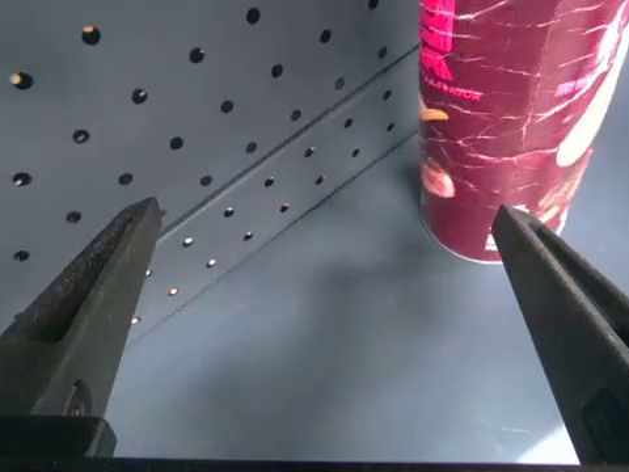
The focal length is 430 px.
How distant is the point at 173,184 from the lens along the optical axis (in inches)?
7.21

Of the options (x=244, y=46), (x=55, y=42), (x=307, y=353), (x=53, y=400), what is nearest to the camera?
(x=53, y=400)

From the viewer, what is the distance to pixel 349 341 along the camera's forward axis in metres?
0.203

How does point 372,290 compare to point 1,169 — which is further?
point 372,290

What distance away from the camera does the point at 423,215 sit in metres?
0.220

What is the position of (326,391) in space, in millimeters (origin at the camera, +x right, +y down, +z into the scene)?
(6, 71, 194)

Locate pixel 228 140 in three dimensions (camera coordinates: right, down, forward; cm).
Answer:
(-3.7, -4.1, 18.5)

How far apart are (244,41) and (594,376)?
149 millimetres

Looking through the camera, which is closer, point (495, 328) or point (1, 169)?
point (1, 169)

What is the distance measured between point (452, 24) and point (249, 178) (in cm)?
11.0

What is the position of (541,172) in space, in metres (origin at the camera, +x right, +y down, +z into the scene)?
(0.085, -0.024, 0.165)

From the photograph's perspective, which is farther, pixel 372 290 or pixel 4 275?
pixel 372 290

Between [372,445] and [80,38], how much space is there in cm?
18.4

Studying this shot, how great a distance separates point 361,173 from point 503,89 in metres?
0.114

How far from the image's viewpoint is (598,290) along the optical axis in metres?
0.096

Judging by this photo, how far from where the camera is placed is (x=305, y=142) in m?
0.211

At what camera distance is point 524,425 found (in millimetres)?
172

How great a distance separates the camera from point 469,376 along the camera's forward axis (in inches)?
7.29

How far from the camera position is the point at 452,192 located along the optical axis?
0.604ft

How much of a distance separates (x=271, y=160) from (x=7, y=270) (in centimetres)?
12.1

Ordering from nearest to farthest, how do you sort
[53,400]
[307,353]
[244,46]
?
[53,400], [244,46], [307,353]

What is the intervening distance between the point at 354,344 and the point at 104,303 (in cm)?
13.5

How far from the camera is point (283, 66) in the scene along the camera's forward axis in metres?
0.176
